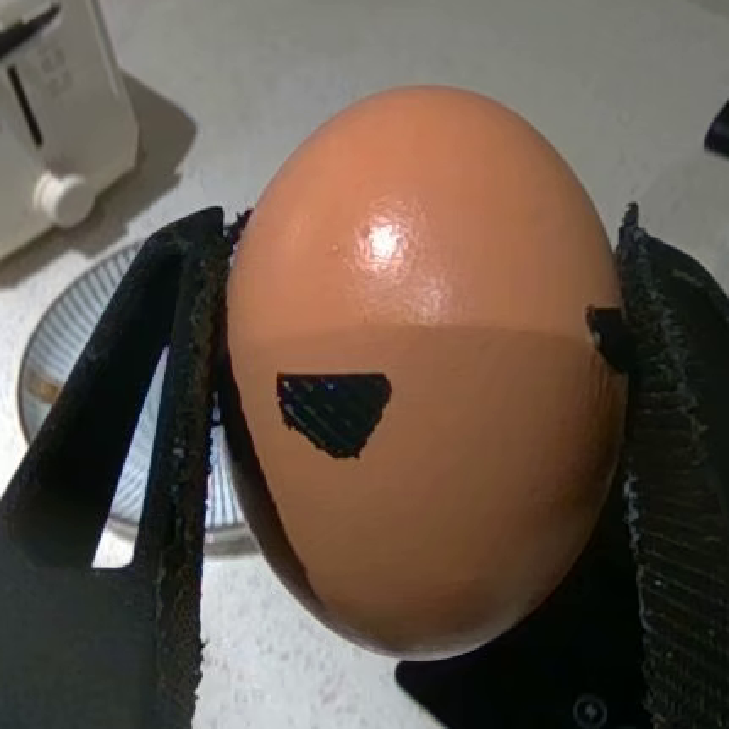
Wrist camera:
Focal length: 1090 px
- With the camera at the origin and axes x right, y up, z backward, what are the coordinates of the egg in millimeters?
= (9, -7, -92)
